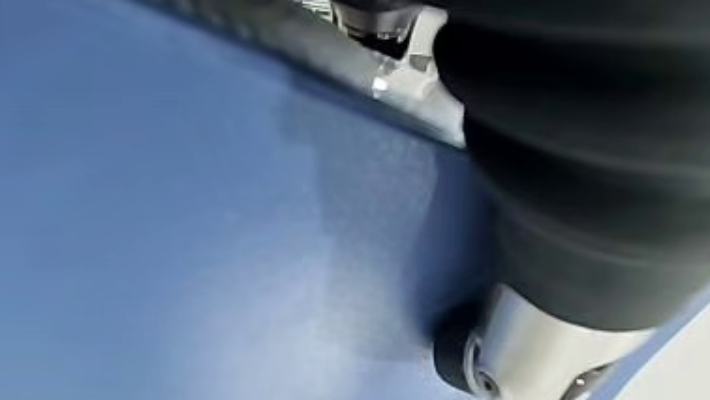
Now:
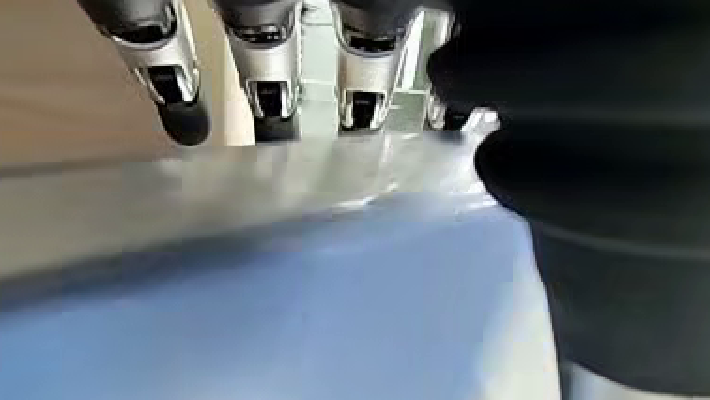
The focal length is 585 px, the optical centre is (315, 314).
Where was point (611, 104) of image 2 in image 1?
on the gripper
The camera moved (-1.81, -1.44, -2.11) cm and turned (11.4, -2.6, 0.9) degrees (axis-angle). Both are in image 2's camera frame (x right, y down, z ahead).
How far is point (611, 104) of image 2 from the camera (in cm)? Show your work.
Same point in image 1: it moves with the camera, so can't triangulate
Depth: about 4.9 cm
